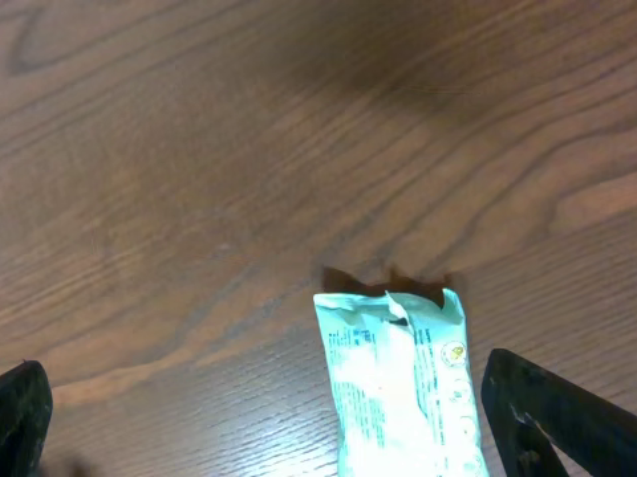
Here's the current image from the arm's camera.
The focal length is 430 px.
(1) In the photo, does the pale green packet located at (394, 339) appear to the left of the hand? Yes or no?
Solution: No.
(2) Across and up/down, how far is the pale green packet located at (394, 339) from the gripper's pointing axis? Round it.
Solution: Right: 7 cm / down: 7 cm.
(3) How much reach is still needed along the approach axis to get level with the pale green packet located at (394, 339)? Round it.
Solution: About 11 cm.
